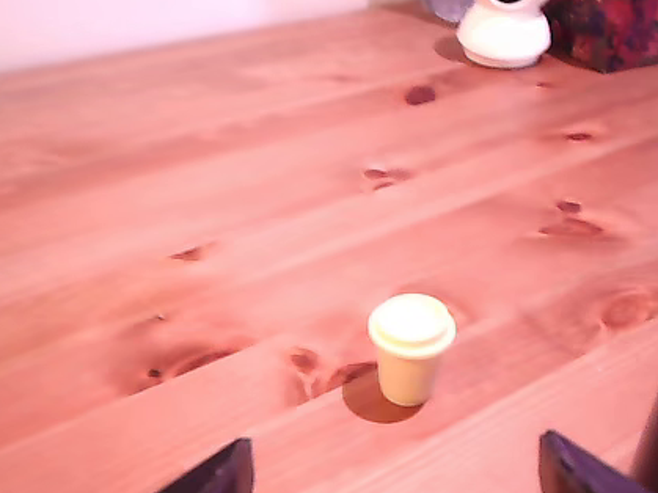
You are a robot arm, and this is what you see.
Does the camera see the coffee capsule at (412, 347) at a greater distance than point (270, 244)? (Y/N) N
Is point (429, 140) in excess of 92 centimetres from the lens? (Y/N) N
